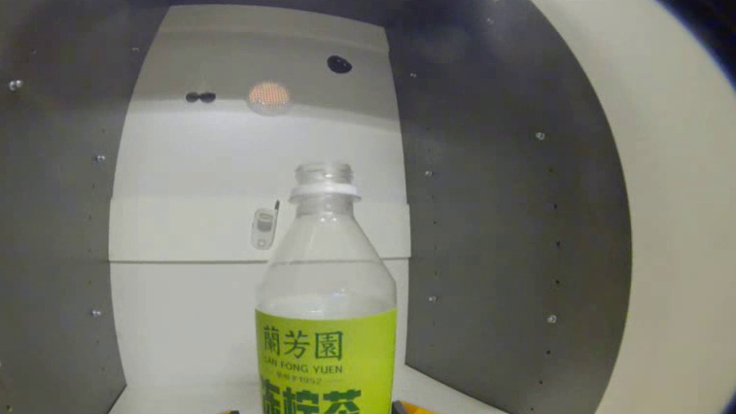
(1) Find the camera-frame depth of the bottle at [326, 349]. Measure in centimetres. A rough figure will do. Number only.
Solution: 10
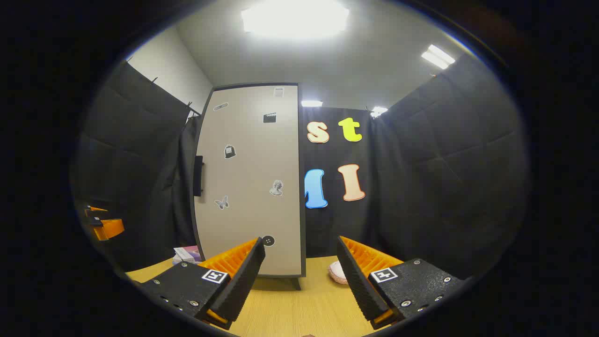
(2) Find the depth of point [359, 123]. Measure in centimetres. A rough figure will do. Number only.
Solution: 126
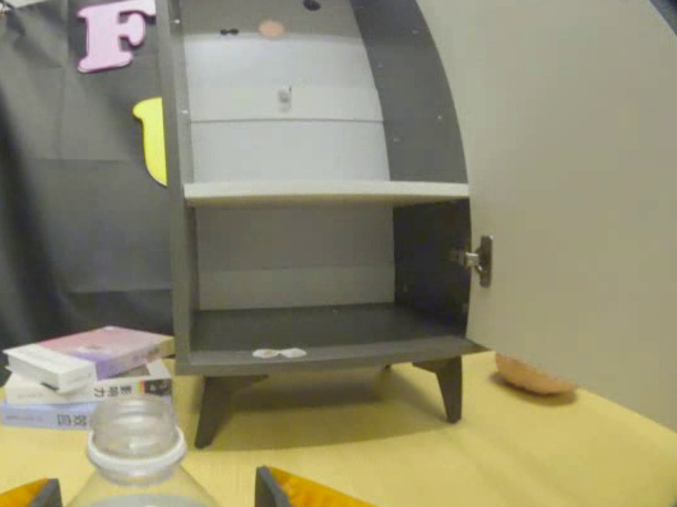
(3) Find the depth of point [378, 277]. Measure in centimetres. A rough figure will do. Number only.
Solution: 74
